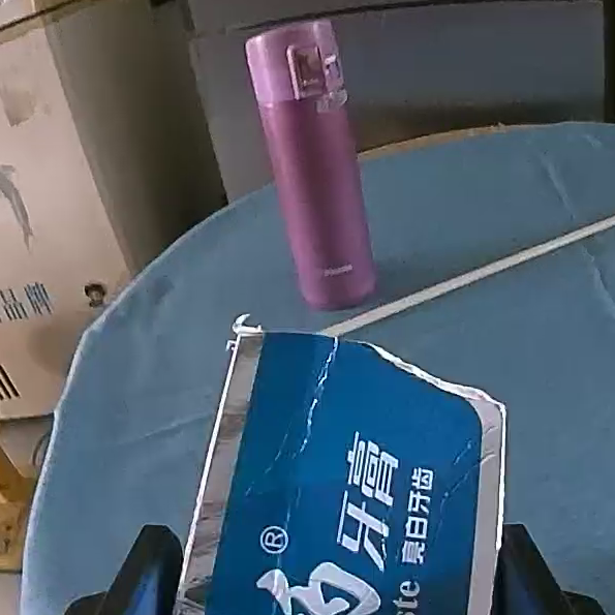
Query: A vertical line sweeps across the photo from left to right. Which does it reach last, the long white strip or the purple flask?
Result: the long white strip
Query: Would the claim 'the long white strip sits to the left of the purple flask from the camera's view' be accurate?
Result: no
